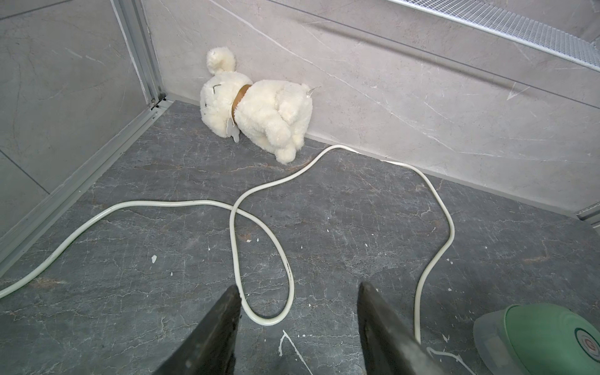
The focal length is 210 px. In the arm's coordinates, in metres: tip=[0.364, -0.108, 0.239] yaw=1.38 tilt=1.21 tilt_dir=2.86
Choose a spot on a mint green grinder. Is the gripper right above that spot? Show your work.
Mint green grinder: at (536, 339)
Going straight down, the gripper lands at: (259, 348)
Error right in the picture ≈ 0.314 m
Error up in the picture ≈ 0.006 m
Picture right, in the arm's axes = (cos(yaw), sin(yaw)) = (cos(1.38), sin(1.38)) = (0.190, 0.982)
Picture up, in the arm's axes = (-sin(yaw), cos(yaw)) = (-0.982, 0.190)
Move = error right × picture right + error up × picture up = 0.314 × (0.190, 0.982) + 0.006 × (-0.982, 0.190) = (0.054, 0.309) m
Target = tip + move = (0.364, -0.108) + (0.054, 0.309) = (0.418, 0.201) m
Length of the move = √(0.054² + 0.309²) = 0.314 m
Lined up (within 0.02 m)? 0.314 ≥ 0.02, so no
